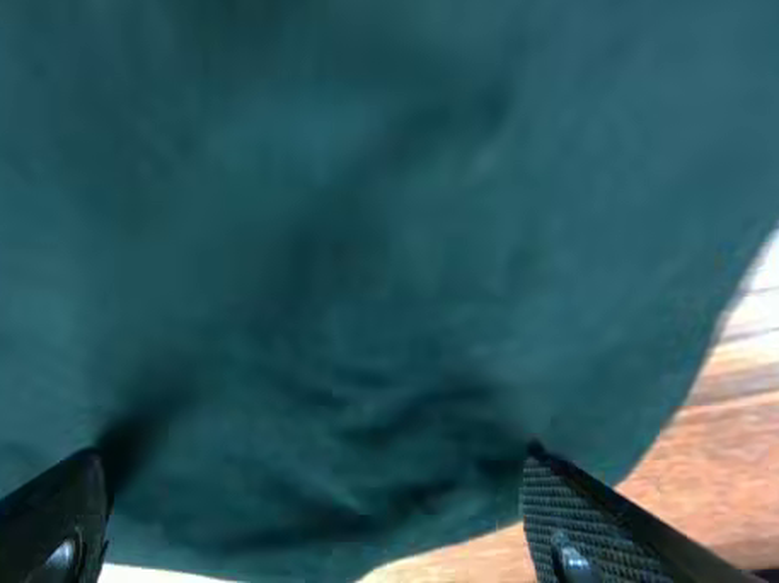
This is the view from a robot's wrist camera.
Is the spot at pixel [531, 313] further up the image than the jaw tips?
Yes.

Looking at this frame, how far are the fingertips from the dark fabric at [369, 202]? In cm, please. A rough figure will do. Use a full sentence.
The dark fabric at [369, 202] sits 5cm from the gripper's fingertips.

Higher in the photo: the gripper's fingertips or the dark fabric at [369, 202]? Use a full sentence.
In the photo, the dark fabric at [369, 202] appears higher than the gripper's fingertips.

